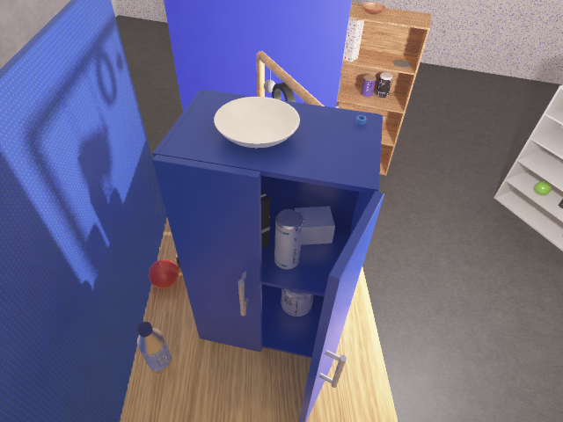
Operator: What depth would a depth sensor at the camera report for the can seen at x=288, y=238? Tell me briefly.
Robot: Estimated at 28.9 inches.
Operator: Is the camera closer to the bowl seen at x=257, y=121 than to the box seen at x=317, y=225? Return a boolean.
Robot: true
Operator: Range to the bottle seen at x=153, y=348? Tell me briefly.
Robot: Roughly 33.9 inches from the viewpoint.
Operator: Does the spot at pixel x=530, y=242 appear closer to the camera than the spot at pixel x=274, y=349 in this picture? Return a boolean.
Robot: false
Operator: Depth of the spot at pixel x=76, y=24 from the viewer? Tell me briefly.
Robot: Estimated at 43.3 inches.
Operator: At what distance from the camera does the spot at pixel x=342, y=215 appear? Tell me briefly.
Robot: About 35.2 inches from the camera.
Operator: How far would I have to move to get from the box seen at x=317, y=225 to the bottle seen at x=153, y=348 in a straight line? Answer in a sentence.
Robot: The distance is about 18.1 inches.
